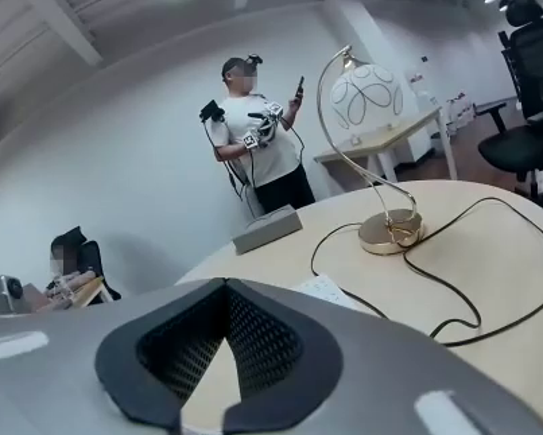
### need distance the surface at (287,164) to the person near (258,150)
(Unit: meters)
I get 0.198 meters.

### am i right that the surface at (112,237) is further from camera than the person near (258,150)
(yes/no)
yes

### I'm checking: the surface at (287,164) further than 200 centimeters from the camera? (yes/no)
no

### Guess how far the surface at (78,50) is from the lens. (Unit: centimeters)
86.2 centimeters, roughly.

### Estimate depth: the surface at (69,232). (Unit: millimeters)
Estimated at 1168 millimeters.

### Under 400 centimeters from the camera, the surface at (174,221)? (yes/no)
yes

